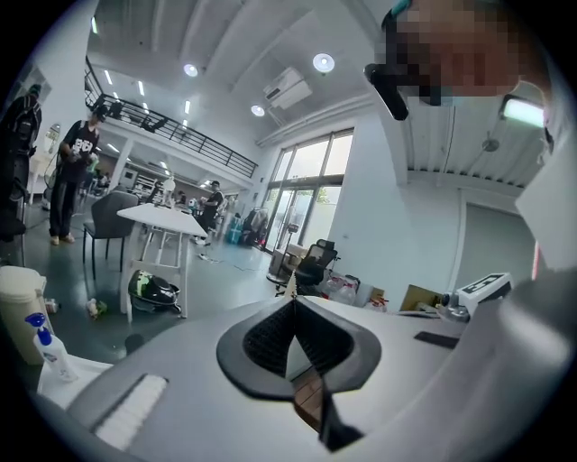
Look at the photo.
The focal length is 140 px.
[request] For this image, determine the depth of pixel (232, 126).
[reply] That's 4.79 m.
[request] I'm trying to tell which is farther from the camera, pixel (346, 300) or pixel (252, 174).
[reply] Pixel (252, 174) is more distant.
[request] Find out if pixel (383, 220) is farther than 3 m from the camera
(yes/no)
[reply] no
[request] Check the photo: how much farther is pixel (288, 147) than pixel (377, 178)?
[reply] I'd say 2.79 m.
